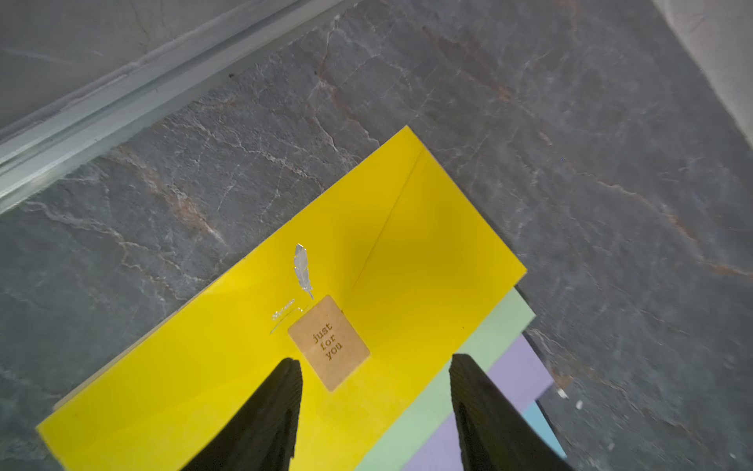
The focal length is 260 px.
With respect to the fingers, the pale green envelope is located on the right.
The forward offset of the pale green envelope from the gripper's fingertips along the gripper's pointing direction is 6 cm.
